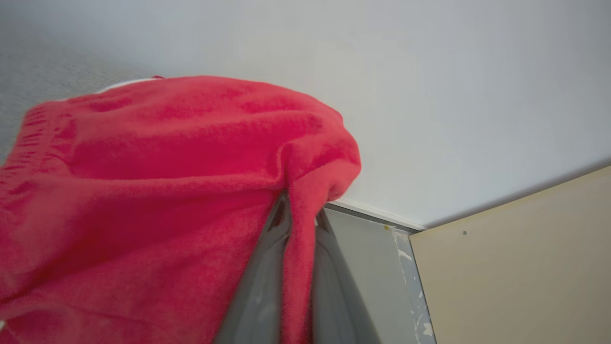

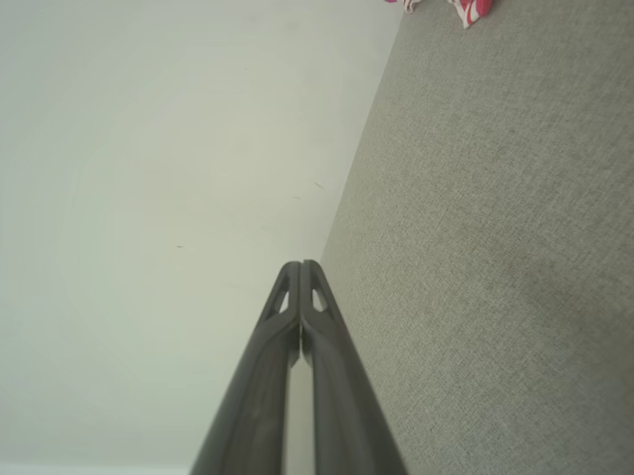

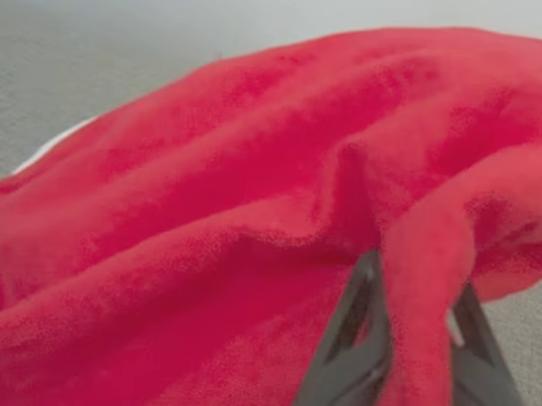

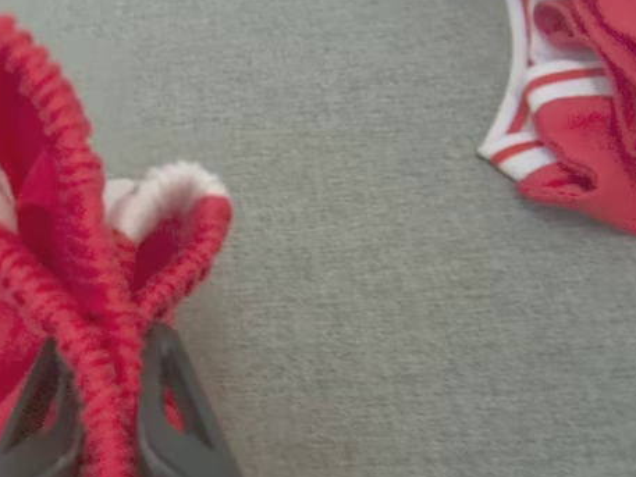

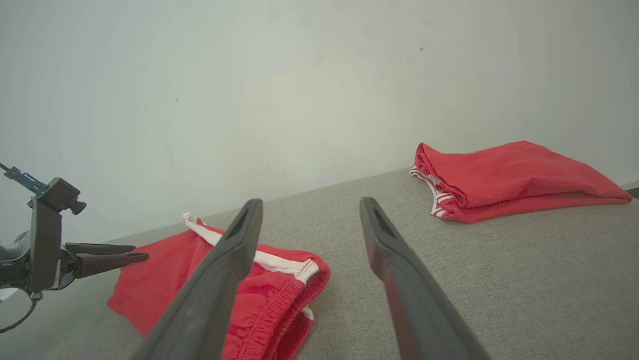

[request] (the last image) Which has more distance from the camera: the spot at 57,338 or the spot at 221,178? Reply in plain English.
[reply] The farther one is the spot at 221,178.
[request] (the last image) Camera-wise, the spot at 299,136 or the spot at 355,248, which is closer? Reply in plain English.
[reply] The spot at 355,248, by the look of it.
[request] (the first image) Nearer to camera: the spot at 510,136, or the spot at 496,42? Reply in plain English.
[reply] The spot at 496,42, by the look of it.
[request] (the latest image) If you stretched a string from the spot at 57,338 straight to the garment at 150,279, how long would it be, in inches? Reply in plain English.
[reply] Estimated: 4.8 inches.
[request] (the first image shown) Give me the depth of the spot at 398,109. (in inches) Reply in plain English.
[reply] That's 15.9 inches.
